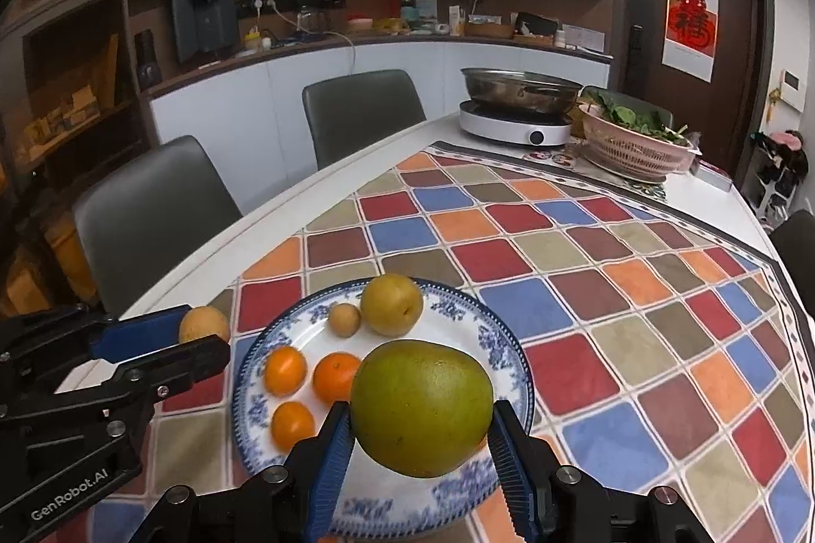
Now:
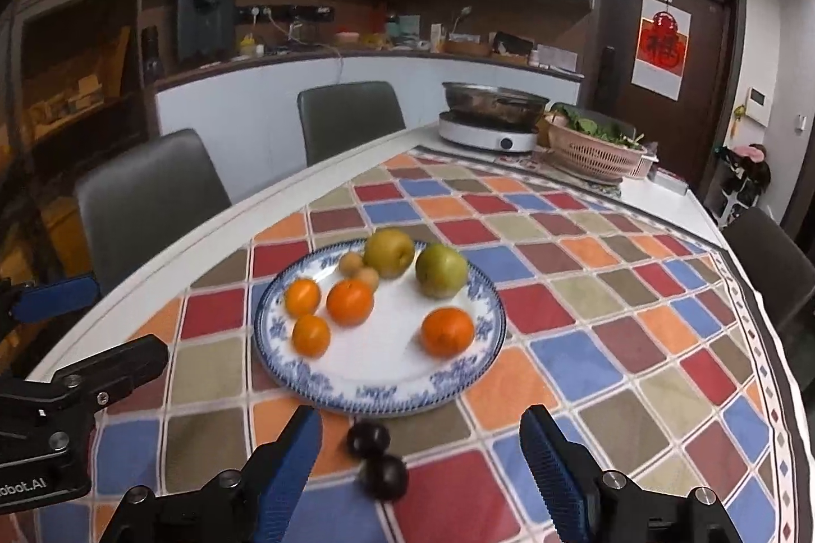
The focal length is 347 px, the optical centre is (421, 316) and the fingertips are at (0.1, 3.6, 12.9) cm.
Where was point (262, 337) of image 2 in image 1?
[240, 423]
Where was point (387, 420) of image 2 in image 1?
out of view
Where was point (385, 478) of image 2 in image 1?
out of view
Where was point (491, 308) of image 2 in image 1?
[517, 383]
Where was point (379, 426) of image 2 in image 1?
out of view
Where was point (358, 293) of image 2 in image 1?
[349, 371]
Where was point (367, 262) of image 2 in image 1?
[364, 318]
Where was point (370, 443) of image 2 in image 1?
out of view
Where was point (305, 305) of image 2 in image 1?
[288, 381]
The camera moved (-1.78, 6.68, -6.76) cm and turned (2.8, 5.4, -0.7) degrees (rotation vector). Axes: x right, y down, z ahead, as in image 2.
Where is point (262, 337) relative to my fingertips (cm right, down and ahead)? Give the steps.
In image 1: (240, 423)
Lens distortion: too large to triangulate
Depth ≈ 26.3 cm
Right of the camera ≈ -13.1 cm
Down from the camera ≈ 1.8 cm
Offset = (right, down, depth) − fingertips = (-13.1, 1.8, 26.3) − (0.1, 3.6, 12.9) = (-13.2, -1.8, 13.4) cm
Between the fingers? no
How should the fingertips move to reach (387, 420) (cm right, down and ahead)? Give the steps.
In image 1: out of view, so can't triangulate
Depth ≈ 23.3 cm
Right of the camera ≈ -2.4 cm
Down from the camera ≈ 7.3 cm
Offset = (right, down, depth) − fingertips = (-2.4, 7.3, 23.3) − (0.1, 3.6, 12.9) = (-2.5, 3.7, 10.4) cm
Between the fingers? no
